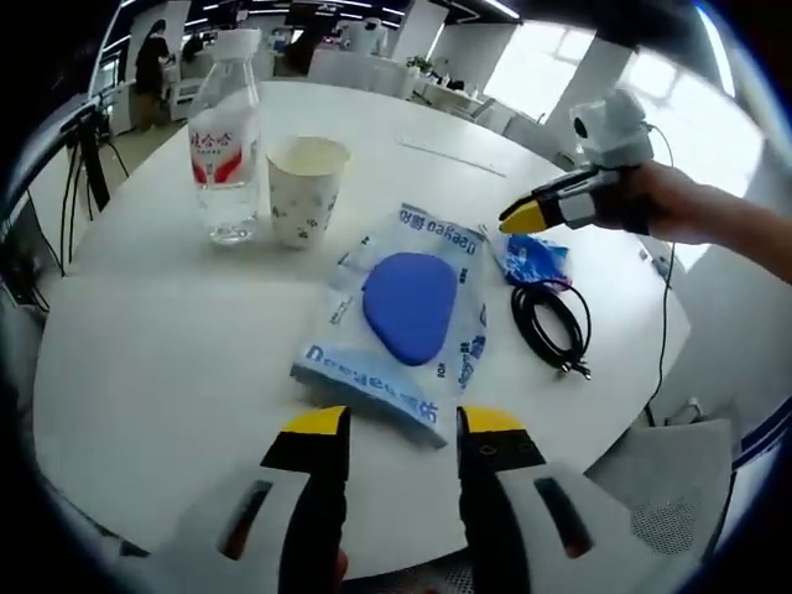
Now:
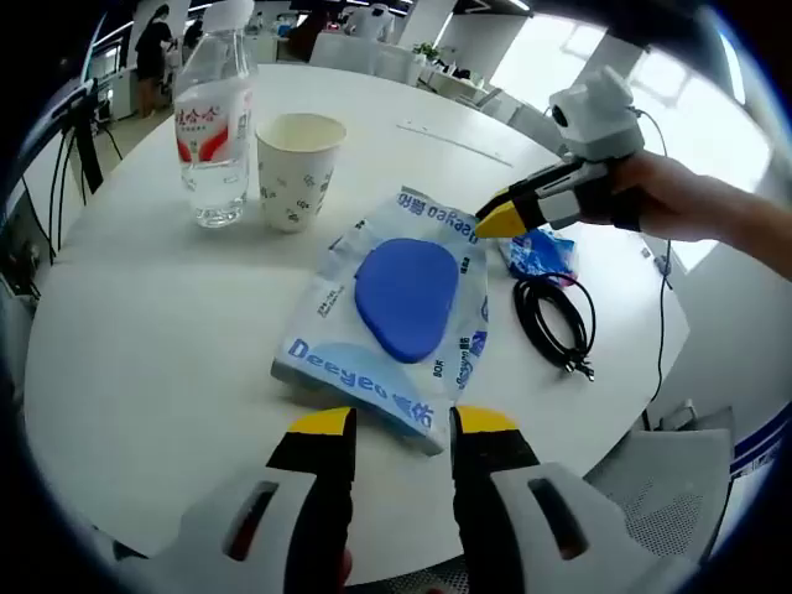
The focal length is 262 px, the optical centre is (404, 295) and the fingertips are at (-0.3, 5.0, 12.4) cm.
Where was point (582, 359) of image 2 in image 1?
[578, 359]
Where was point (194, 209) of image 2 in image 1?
[208, 227]
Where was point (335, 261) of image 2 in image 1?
[344, 275]
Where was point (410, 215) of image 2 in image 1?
[410, 231]
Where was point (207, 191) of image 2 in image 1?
[221, 210]
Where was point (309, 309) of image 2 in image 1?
[322, 319]
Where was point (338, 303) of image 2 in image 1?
[348, 313]
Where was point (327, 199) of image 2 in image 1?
[333, 217]
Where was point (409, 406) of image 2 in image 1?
[416, 404]
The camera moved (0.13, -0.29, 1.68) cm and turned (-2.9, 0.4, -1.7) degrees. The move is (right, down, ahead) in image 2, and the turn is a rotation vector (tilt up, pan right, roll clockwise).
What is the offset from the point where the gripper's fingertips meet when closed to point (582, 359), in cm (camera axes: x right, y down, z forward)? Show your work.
Same point in image 1: (578, 359)
Lens distortion: too large to triangulate
Estimated depth ≈ 21.5 cm
Right of the camera ≈ 18.1 cm
Down from the camera ≈ 6.5 cm
Offset = (right, down, depth) - fingertips = (18.1, 6.5, 21.5) - (-0.3, 5.0, 12.4) = (18.4, 1.5, 9.1) cm
Would closing now pinch that exact spot? no
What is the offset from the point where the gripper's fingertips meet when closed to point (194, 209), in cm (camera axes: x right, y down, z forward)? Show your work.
Same point in image 1: (208, 227)
Lens distortion: too large to triangulate
Estimated depth ≈ 14.7 cm
Right of the camera ≈ -16.4 cm
Down from the camera ≈ -6.7 cm
Offset = (right, down, depth) - fingertips = (-16.4, -6.7, 14.7) - (-0.3, 5.0, 12.4) = (-16.1, -11.7, 2.3) cm
Would closing now pinch that exact spot? no
